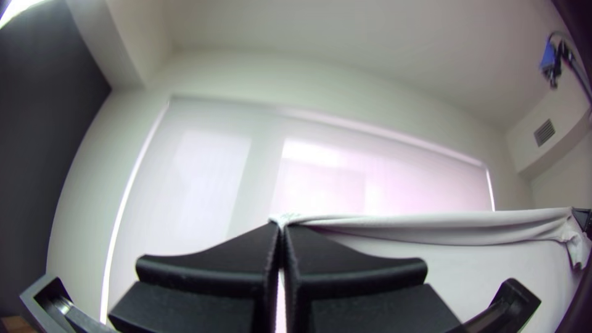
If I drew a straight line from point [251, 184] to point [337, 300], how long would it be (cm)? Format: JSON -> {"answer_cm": 74.4}
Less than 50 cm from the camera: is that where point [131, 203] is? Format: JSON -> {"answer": false}
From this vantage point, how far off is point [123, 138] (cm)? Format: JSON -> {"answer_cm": 86.3}
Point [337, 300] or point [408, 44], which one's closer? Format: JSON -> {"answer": "point [337, 300]"}
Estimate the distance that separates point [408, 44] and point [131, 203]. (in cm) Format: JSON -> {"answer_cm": 152.2}
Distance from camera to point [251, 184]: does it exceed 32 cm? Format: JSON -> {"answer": true}
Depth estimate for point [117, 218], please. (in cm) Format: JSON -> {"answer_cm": 68.8}
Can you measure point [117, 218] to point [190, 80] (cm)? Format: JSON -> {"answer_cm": 78.7}
